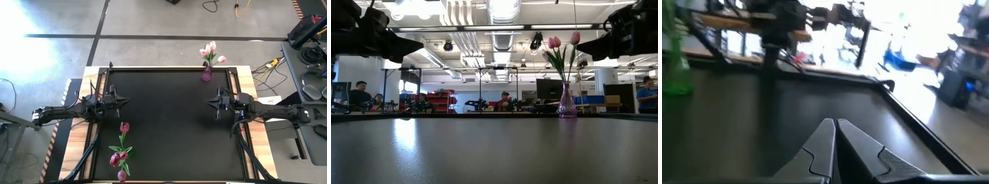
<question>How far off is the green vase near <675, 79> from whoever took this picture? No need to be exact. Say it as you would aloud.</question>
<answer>forty-five centimetres</answer>
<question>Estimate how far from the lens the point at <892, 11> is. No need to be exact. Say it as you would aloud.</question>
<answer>three hundred seventy-seven centimetres</answer>
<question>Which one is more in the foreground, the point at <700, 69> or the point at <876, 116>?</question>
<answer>the point at <876, 116></answer>
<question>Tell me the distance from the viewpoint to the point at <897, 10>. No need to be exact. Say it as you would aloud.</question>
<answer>three hundred seventy-seven centimetres</answer>
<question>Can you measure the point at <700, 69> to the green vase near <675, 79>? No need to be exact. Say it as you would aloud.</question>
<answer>twenty centimetres</answer>
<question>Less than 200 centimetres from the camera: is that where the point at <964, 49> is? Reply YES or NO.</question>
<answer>NO</answer>
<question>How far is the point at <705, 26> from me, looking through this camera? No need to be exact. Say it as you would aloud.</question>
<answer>fifty-one centimetres</answer>
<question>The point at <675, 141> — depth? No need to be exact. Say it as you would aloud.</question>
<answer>thirty-four centimetres</answer>
